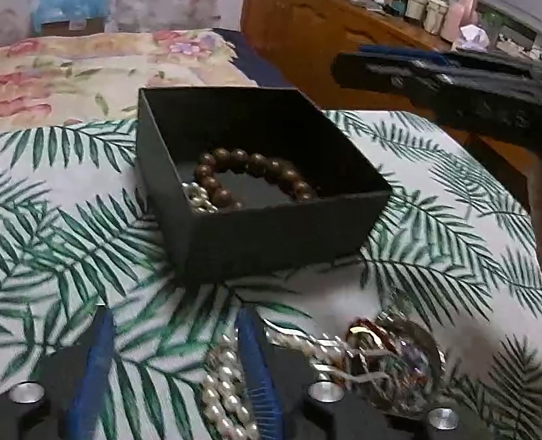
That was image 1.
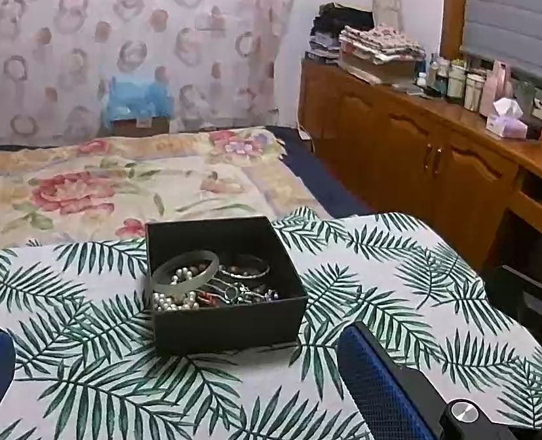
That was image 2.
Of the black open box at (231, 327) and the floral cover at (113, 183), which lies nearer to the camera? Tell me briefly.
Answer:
That would be the black open box.
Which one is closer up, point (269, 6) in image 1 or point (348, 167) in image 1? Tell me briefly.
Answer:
That would be point (348, 167) in image 1.
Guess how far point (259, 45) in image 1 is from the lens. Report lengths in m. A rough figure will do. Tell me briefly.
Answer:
About 2.1 metres from the camera.
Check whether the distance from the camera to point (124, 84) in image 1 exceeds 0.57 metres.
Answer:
yes
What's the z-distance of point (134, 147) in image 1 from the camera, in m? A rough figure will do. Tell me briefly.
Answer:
Roughly 0.3 metres.
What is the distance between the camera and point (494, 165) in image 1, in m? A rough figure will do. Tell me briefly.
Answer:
Roughly 1.3 metres.
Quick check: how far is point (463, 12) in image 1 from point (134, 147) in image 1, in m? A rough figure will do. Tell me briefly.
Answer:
Somewhere around 1.5 metres.
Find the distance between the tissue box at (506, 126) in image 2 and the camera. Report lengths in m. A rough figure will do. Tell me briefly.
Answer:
Roughly 1.3 metres from the viewpoint.
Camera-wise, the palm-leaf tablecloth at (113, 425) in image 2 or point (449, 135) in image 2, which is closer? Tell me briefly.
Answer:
That's the palm-leaf tablecloth at (113, 425) in image 2.
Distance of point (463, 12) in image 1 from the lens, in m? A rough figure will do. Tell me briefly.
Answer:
1.3 metres.
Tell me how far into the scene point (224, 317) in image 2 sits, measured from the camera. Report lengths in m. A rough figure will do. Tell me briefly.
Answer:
Close to 0.3 metres.
